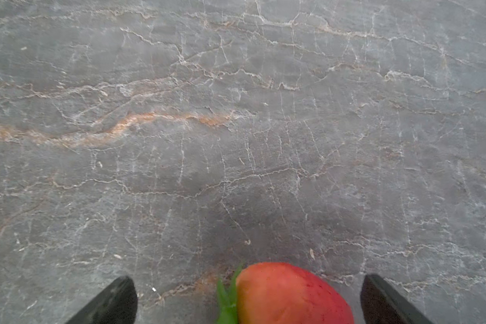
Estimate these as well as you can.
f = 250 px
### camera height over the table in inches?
6.4

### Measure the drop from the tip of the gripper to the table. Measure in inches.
2.2

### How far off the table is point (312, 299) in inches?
1.8

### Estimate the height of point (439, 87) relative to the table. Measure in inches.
0.0

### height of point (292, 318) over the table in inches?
1.9

